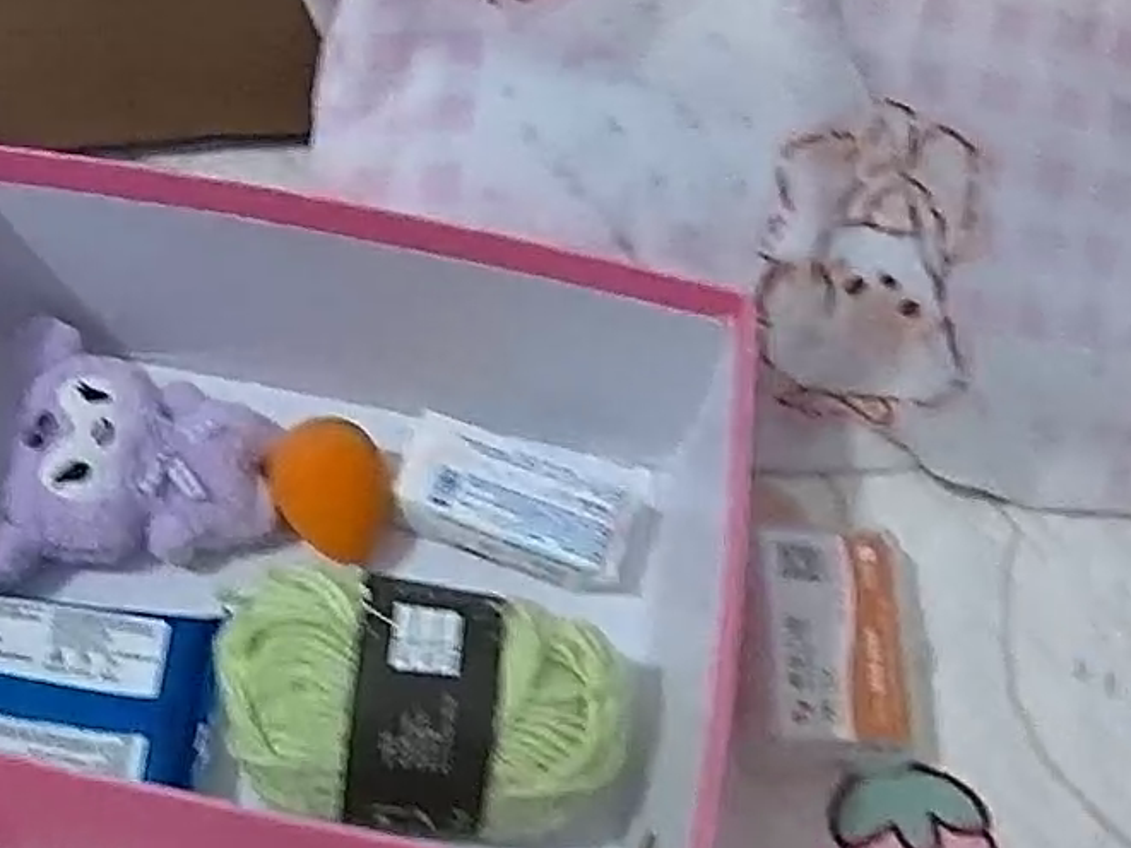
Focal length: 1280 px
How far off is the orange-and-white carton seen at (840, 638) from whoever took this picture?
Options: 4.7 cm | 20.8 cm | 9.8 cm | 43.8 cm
43.8 cm
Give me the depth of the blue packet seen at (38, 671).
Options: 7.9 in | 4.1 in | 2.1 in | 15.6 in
15.6 in
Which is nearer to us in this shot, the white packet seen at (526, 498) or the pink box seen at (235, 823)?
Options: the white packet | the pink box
the pink box
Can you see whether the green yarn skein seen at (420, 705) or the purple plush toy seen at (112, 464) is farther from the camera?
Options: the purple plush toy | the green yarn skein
the purple plush toy
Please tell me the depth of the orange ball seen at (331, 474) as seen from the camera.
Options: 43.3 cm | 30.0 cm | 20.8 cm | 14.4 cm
43.3 cm
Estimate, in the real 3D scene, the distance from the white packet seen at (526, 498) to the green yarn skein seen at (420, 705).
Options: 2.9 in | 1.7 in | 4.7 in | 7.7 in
4.7 in
